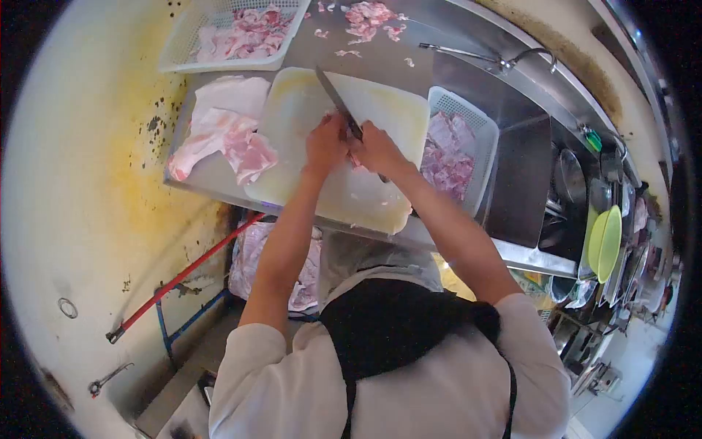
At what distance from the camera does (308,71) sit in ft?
1.55

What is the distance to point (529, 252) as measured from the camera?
54.2cm

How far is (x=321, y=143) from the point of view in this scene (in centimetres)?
41.6

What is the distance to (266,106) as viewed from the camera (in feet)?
1.58

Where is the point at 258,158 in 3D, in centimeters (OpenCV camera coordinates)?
(-19.7, -12.5, 48.4)

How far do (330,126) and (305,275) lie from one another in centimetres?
95.1

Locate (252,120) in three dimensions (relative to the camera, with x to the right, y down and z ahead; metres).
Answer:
(-0.226, -0.229, 0.493)

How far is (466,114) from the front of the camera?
0.75 metres

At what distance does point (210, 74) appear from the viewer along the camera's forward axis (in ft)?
1.58

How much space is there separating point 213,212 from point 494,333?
1186 millimetres

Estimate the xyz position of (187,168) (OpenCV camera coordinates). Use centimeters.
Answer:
(-43.2, -12.3, 50.7)

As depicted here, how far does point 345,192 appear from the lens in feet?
1.62

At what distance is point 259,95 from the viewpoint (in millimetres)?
484

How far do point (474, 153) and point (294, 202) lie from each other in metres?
0.77

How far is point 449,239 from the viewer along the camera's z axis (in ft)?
1.07
